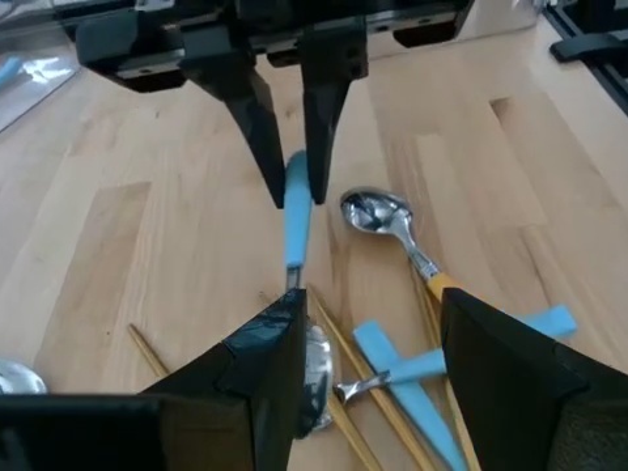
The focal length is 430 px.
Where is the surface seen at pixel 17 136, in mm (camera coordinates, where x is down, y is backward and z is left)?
(-99, -431, 295)

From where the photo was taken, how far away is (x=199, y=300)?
0.883ft

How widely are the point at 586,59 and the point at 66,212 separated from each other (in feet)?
1.498

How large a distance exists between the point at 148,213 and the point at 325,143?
183 mm

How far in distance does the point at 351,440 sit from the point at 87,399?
7.34 inches

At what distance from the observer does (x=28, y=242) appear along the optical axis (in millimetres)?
330

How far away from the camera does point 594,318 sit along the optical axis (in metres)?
0.217

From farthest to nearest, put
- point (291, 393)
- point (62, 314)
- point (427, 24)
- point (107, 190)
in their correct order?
point (107, 190) → point (62, 314) → point (427, 24) → point (291, 393)

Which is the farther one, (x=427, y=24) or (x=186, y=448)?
(x=427, y=24)

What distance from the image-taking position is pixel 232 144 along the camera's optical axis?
36.5 centimetres

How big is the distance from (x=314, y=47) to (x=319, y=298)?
0.453 feet

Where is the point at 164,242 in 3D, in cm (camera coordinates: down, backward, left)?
(0.5, -30.6, 10.6)

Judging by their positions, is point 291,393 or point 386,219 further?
point 386,219

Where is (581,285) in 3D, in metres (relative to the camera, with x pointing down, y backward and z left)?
(0.028, -0.230, -0.150)

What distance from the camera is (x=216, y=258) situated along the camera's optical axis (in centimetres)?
28.9

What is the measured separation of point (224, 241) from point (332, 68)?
149 millimetres

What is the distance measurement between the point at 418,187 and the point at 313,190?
11.5 centimetres

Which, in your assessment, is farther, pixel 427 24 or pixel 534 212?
pixel 534 212

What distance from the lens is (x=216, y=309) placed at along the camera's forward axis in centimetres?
26.3

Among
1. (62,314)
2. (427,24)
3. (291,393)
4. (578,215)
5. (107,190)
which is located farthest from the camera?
(107,190)

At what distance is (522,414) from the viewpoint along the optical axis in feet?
0.216

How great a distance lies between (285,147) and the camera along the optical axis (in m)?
0.351

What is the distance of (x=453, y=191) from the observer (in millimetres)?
290
